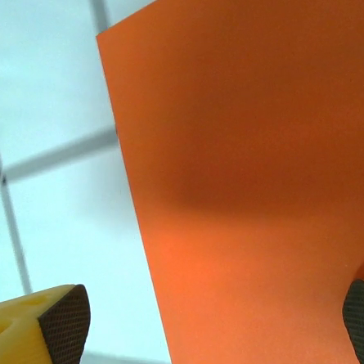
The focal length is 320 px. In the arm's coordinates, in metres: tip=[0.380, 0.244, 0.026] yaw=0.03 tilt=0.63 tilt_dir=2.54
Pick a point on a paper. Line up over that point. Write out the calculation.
Paper: pixel (295, 145)
Going straight down, the gripper lands at: (240, 281)
Offset right in the picture ≈ 0.018 m
Offset up in the picture ≈ 0.044 m
Picture right, in the arm's axes = (cos(yaw), sin(yaw)) = (cos(0.03), sin(0.03)) = (1.000, 0.030)
Picture up, in the arm's axes = (-sin(yaw), cos(yaw)) = (-0.030, 1.000)
Move = offset right * picture right + offset up * picture up = 0.018 * (1.000, 0.030) + 0.044 * (-0.030, 1.000) = (0.017, 0.045) m
Target = tip + move = (0.380, 0.244) + (0.017, 0.045) = (0.397, 0.289) m
Distance to move = sqrt(0.017^2 + 0.045^2) = 0.048 m
Lined up to begin with (within 0.02 m)? 0.048 >= 0.02, so no
